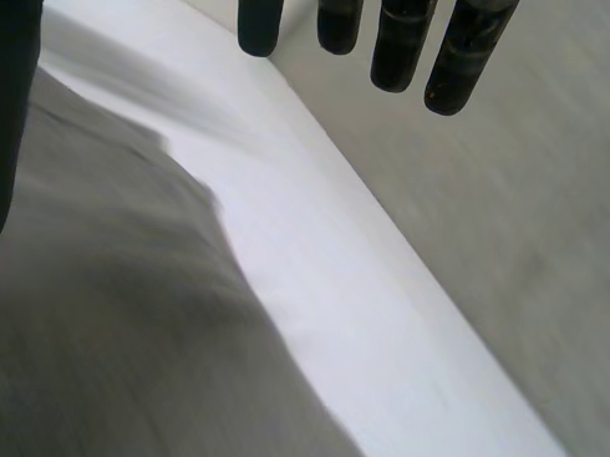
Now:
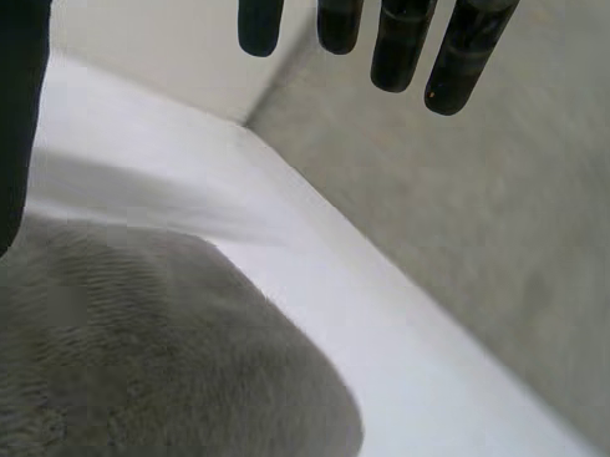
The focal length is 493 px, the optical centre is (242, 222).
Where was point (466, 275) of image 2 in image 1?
[462, 245]
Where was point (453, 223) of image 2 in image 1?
[461, 189]
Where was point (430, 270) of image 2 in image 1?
[425, 234]
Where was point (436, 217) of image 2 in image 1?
[444, 180]
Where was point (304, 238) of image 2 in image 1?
[303, 173]
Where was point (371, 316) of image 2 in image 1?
[357, 264]
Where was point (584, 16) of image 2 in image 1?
out of view
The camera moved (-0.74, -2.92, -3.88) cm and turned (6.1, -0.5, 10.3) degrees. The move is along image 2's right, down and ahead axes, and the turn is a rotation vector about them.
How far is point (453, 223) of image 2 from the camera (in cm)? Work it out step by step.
Same point in image 1: (461, 189)
Lens distortion: small
Corrected for the turn = (461, 189) rotated by (-6.1, 0.5, -10.3) degrees = (460, 202)
Disparity in y = 202 - 223 = -21 px
Pixels from centre = 202 - 222 = -20 px
Depth = (focal length * move down - pixels from centre * move ahead) / disparity = (493 * (-2.92) - (-20) * (-3.88)) / (-21) = (-1439.56 - 77.6) / (-21) = -1517.16 / (-21) = 72.2 cm
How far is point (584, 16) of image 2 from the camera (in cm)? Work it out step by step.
Same point in image 1: out of view, so can't triangulate
Depth by eye ~ 62.7 cm
